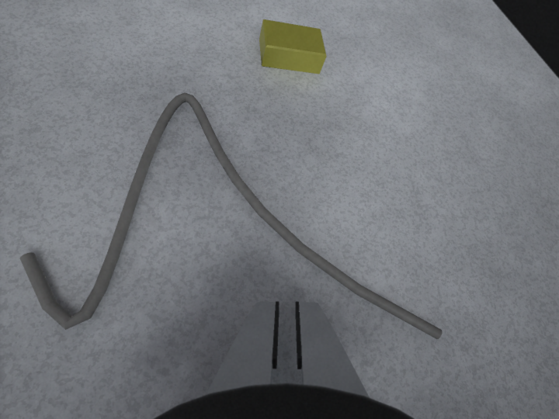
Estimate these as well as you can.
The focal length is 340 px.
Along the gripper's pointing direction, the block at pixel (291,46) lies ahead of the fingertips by 11 centimetres.
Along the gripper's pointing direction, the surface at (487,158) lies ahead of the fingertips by 10 centimetres.
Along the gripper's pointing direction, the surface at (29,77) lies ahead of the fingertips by 6 centimetres.
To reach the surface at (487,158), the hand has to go right.
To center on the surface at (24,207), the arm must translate left.
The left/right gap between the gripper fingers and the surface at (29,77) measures 13 centimetres to the left.
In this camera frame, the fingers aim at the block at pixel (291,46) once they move up.
